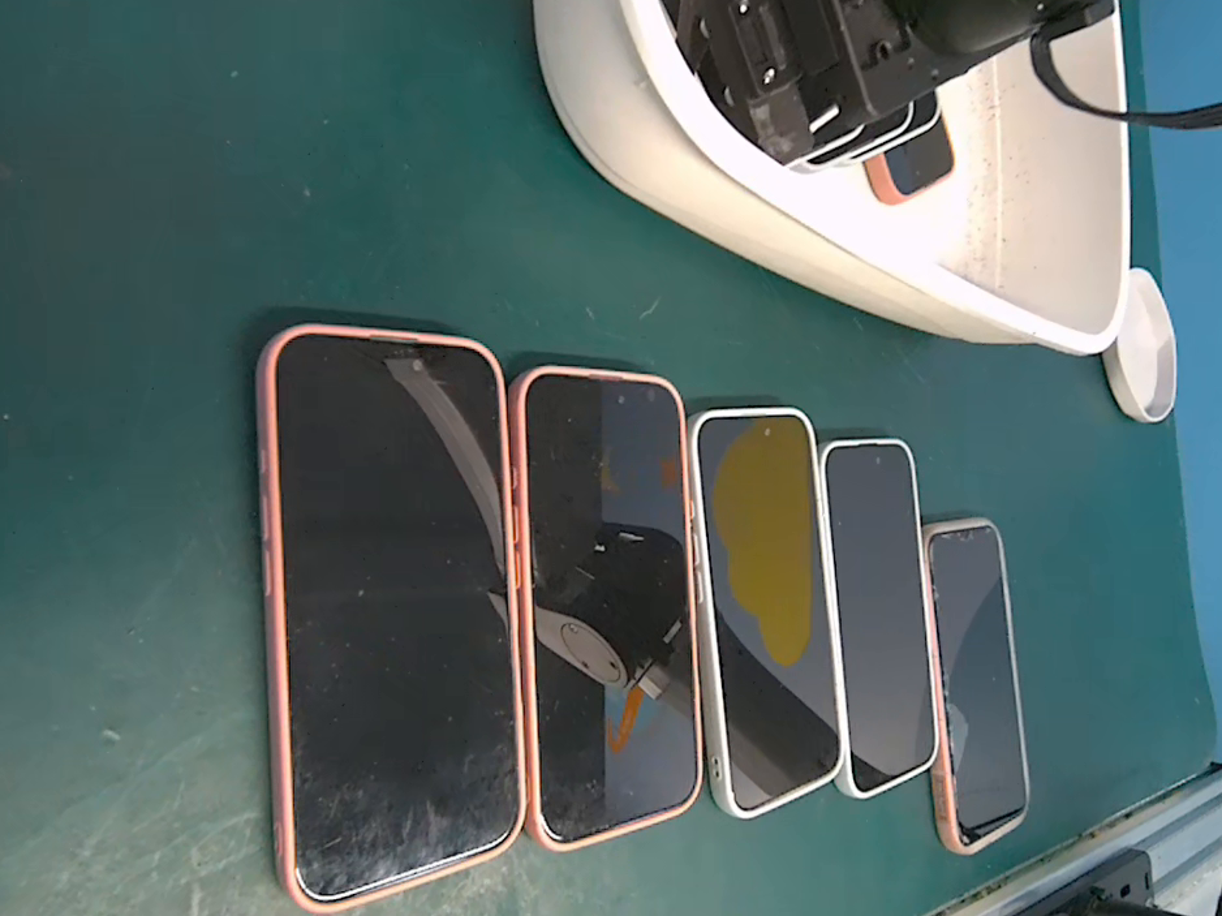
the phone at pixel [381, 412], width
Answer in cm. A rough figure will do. 7 cm
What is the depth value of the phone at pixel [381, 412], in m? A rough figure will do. 0.25 m
